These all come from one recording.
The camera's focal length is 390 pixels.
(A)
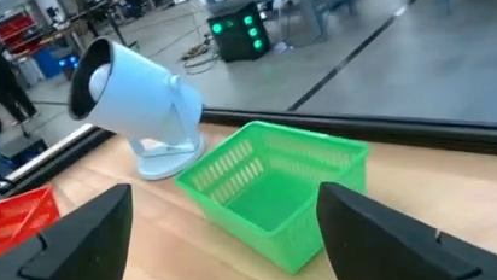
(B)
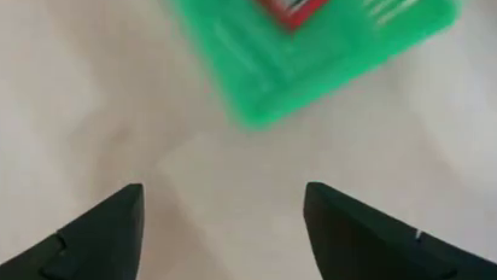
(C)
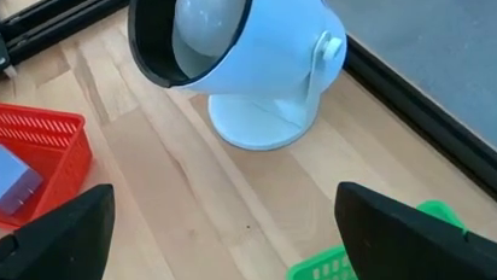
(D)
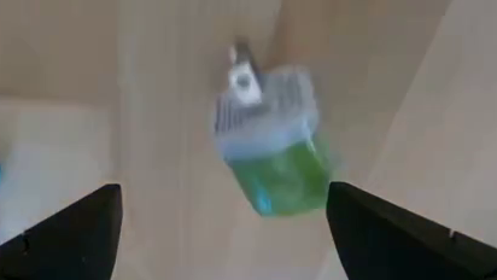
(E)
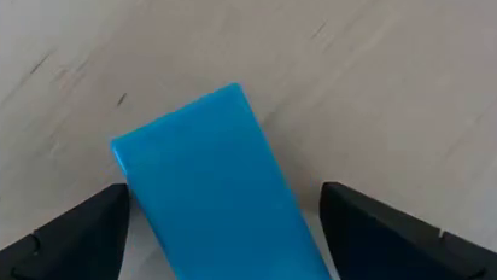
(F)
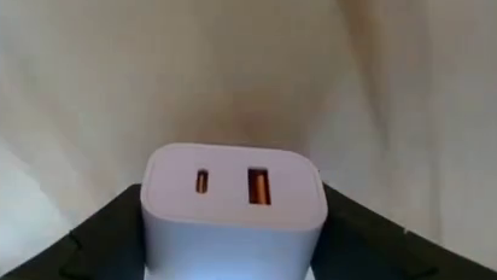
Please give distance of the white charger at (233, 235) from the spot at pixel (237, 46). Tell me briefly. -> Just about 4.5 cm.
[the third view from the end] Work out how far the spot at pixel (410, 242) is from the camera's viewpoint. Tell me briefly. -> Roughly 7.7 cm from the viewpoint.
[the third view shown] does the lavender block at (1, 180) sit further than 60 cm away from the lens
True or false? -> false
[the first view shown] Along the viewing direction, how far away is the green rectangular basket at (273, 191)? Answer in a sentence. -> It's 40.7 cm away.
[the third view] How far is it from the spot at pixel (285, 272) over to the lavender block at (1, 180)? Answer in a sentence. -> I'd say 26.8 cm.
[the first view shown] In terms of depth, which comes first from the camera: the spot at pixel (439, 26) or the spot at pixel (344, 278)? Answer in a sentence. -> The closer one is the spot at pixel (344, 278).
